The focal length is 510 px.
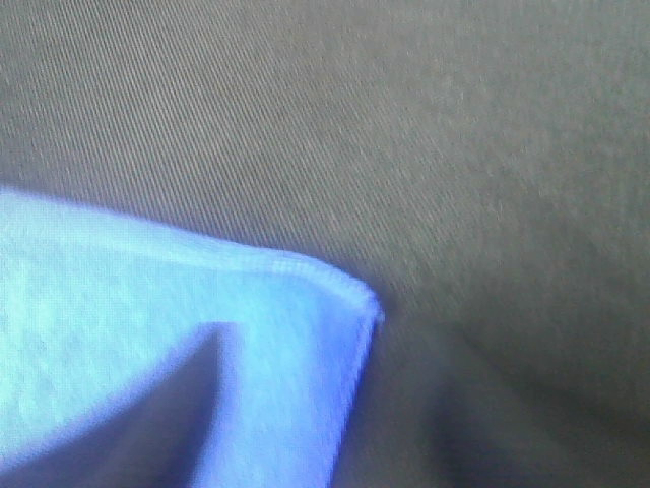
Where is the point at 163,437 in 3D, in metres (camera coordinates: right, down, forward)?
(-0.028, 0.036, 0.088)

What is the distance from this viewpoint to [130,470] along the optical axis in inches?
2.87

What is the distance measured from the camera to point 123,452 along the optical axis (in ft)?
0.234

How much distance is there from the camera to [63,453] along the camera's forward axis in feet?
0.220

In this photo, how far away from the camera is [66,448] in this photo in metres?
0.069

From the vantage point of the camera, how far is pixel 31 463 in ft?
0.213

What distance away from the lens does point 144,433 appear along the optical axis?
8.0 centimetres

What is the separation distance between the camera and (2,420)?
14.5 cm

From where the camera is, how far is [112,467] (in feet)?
0.221

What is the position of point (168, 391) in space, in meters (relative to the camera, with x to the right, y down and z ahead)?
(-0.028, 0.030, 0.092)

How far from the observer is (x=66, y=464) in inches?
2.54
